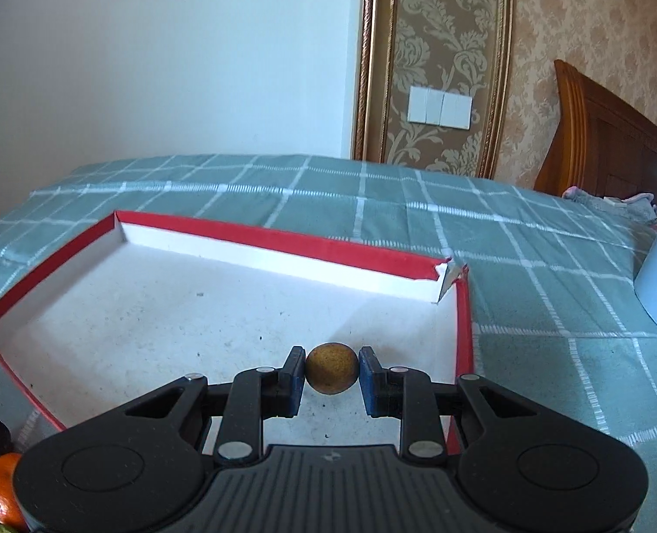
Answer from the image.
The depth of the spot at pixel (162, 147) is 0.723 metres.
The depth of the spot at pixel (282, 520) is 0.038 metres.
The depth of the spot at pixel (275, 524) is 0.037 metres.
The depth of the spot at pixel (313, 276) is 0.241 metres.
